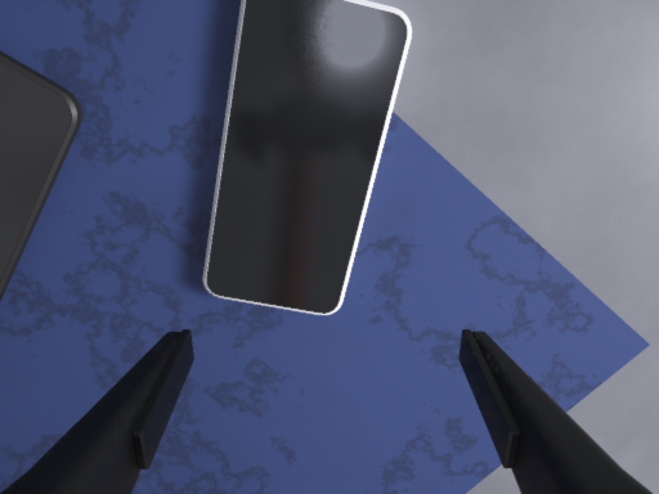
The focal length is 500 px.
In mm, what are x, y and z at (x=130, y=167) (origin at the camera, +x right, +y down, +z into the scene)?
(-90, -36, 228)

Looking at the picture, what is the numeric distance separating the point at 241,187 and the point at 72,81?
82mm

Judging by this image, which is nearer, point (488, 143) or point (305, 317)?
point (488, 143)

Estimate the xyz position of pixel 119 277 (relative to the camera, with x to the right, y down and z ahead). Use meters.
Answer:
(-0.103, 0.015, 0.248)

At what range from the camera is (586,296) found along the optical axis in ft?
0.86

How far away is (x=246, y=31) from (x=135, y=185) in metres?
0.09

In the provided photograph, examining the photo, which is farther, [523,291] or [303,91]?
[523,291]

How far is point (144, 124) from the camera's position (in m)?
0.22

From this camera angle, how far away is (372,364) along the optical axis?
27.4 centimetres

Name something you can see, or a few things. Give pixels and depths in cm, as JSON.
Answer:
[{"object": "phone", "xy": [301, 148], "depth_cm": 21.9}]

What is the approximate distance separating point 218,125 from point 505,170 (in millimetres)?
133

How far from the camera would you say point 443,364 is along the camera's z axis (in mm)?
275

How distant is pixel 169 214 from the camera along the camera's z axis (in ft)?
0.78

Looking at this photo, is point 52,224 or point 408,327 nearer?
point 52,224

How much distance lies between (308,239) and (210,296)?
2.38 inches

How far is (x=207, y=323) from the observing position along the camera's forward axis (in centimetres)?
26.0

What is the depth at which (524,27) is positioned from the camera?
8.33 inches

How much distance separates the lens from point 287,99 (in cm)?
21.1
